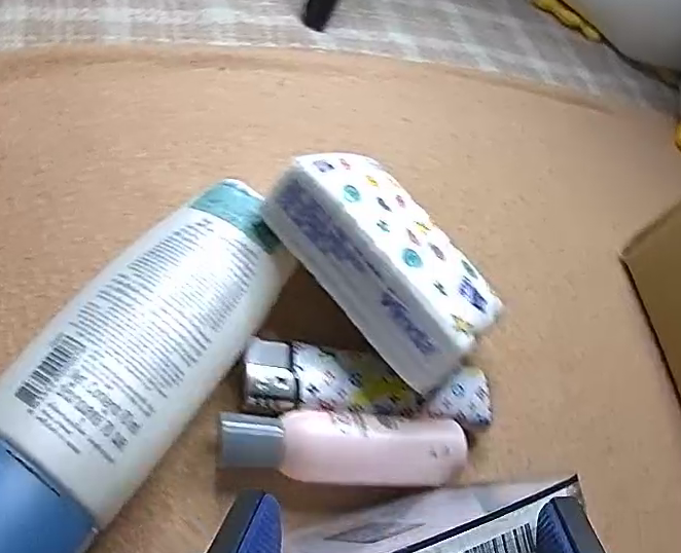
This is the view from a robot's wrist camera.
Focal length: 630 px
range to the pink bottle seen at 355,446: 17 centimeters
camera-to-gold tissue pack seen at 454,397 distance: No gold tissue pack in this image
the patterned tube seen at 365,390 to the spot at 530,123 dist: 19 centimeters
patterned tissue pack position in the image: 386,266
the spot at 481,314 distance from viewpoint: 19 centimeters
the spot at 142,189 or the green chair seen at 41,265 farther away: Not in frame
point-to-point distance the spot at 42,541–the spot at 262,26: 24 centimeters
